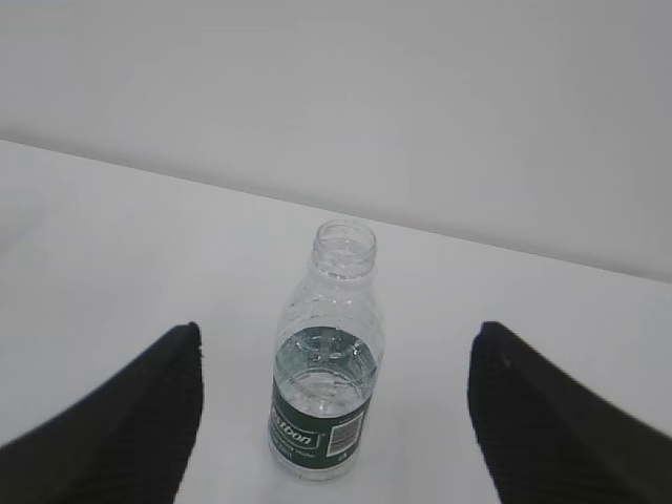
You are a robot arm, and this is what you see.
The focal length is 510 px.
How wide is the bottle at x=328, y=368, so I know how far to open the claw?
5.9 cm
